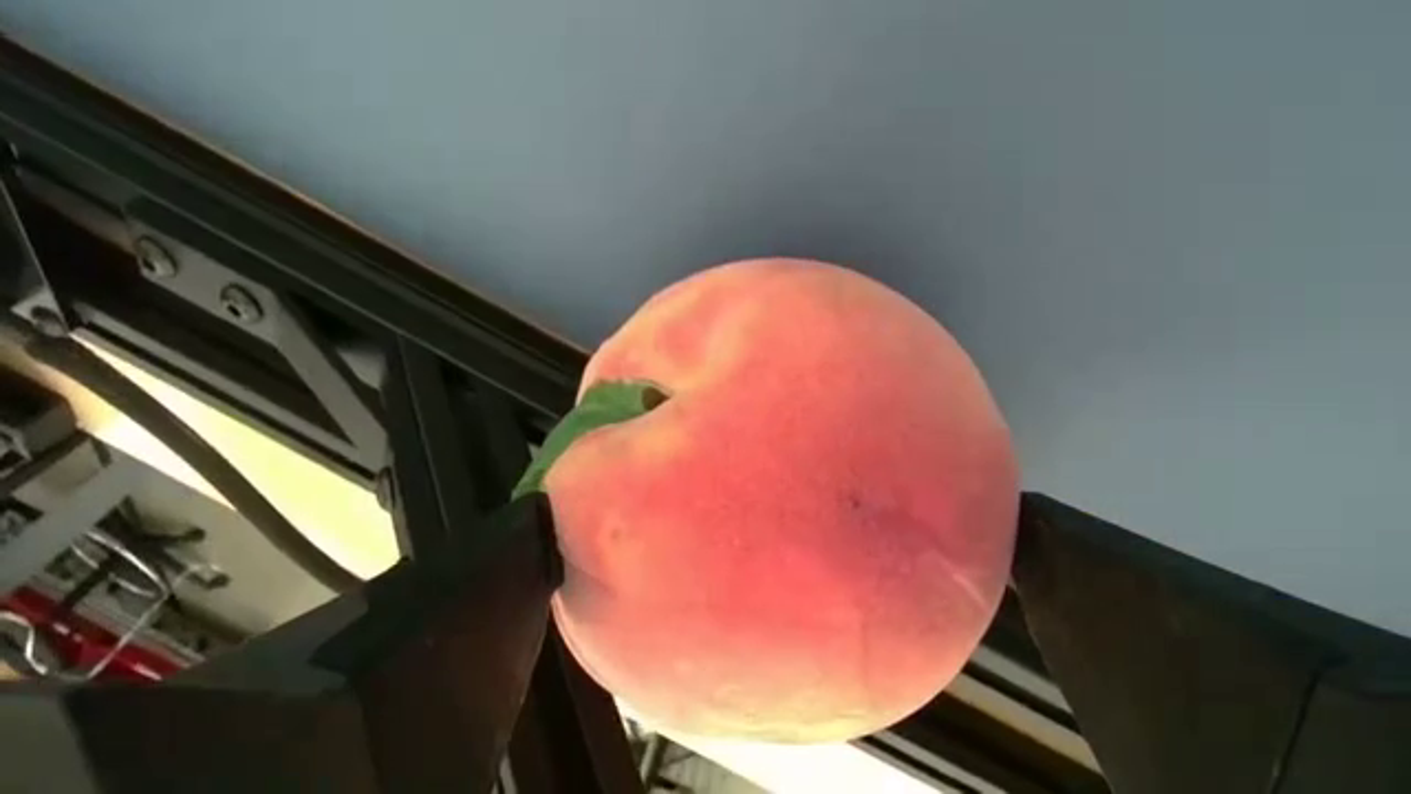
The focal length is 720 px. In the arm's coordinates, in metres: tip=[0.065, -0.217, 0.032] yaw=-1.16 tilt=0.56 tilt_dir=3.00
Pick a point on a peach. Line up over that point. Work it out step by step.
Peach: at (785, 506)
Going straight down, the gripper lands at: (777, 529)
Offset right in the picture: about 0.002 m
Offset up in the picture: about 0.017 m
Picture right, in the arm's axes = (cos(yaw), sin(yaw)) = (cos(-1.16), sin(-1.16)) = (0.399, -0.917)
Picture up, in the arm's axes = (-sin(yaw), cos(yaw)) = (0.917, 0.399)
Move = offset right * picture right + offset up * picture up = 0.002 * (0.399, -0.917) + 0.017 * (0.917, 0.399) = (0.016, 0.005) m
Goal = tip + move = (0.065, -0.217) + (0.016, 0.005) = (0.081, -0.212) m
Length of the move = sqrt(0.016^2 + 0.005^2) = 0.017 m
Lined up already (within 0.02 m)? 0.017 < 0.02, so yes
